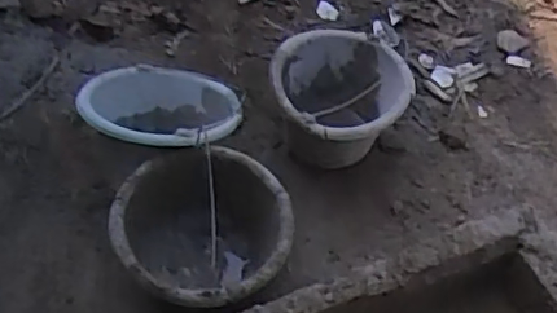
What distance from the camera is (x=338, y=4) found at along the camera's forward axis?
5.220 ft

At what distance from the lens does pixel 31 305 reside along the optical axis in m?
1.137

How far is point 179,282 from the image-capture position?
1135mm

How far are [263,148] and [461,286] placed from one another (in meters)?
0.451

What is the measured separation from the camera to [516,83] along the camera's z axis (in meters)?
1.468

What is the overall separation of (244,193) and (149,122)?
0.242m

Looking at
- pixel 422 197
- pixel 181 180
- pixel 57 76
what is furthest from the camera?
pixel 57 76

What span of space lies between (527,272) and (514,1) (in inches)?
29.28

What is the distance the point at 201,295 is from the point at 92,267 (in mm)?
294

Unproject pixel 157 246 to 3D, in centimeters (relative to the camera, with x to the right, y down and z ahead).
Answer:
(-18.7, 13.9, 113.5)

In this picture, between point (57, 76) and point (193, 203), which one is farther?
point (57, 76)

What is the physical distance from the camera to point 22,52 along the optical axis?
58.14 inches

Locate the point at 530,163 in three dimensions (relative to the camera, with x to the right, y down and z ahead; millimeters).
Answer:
(461, 13, 1341)

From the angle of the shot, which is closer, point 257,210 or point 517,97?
point 257,210

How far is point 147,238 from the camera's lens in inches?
44.34

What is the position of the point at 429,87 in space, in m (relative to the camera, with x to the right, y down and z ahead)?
(0.300, -0.138, 1.452)

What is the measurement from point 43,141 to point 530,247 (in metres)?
0.851

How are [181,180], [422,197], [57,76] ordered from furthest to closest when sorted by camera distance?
[57,76] → [422,197] → [181,180]

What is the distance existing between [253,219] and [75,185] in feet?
1.091

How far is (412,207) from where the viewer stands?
127.9cm

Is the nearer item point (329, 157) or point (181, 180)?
point (181, 180)

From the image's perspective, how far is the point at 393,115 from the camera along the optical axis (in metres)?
1.223

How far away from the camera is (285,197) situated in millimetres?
1077
